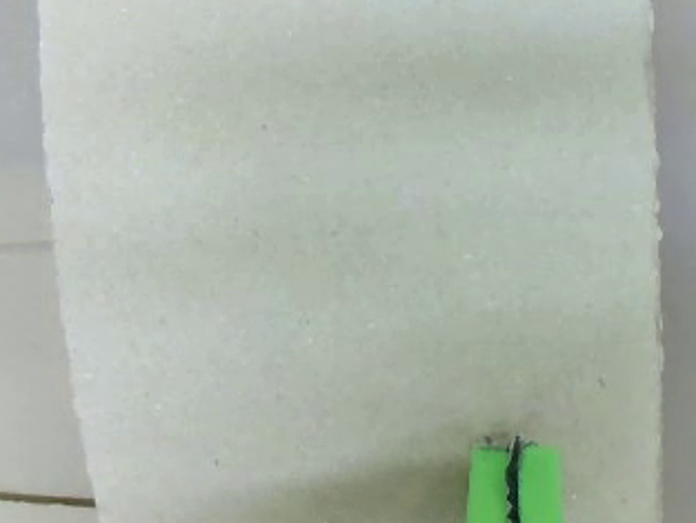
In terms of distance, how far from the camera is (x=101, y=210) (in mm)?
147

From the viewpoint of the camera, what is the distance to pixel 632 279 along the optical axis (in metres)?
0.132

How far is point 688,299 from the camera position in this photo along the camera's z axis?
9.17 inches

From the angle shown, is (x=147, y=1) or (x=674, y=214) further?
(x=674, y=214)

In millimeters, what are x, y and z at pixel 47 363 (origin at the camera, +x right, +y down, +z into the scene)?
(-108, 35, 272)

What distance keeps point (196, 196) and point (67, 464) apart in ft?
0.573

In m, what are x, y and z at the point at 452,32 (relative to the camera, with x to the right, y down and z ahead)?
(0.017, -0.039, 0.132)

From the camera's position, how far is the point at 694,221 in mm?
230

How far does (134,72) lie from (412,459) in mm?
87

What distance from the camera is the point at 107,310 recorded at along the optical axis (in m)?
0.150

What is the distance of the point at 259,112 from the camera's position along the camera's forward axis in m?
0.140

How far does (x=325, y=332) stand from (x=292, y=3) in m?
0.058

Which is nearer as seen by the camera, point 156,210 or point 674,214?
point 156,210

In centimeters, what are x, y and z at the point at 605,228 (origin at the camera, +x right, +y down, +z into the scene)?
(4.4, -0.6, 13.2)

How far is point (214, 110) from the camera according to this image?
5.55 inches

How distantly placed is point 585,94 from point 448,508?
0.078 meters

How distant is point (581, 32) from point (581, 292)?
45 mm

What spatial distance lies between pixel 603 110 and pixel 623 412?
5.4 cm

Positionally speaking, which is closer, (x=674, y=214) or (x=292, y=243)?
(x=292, y=243)

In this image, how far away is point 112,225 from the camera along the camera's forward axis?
0.147 meters

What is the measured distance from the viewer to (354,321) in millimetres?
142
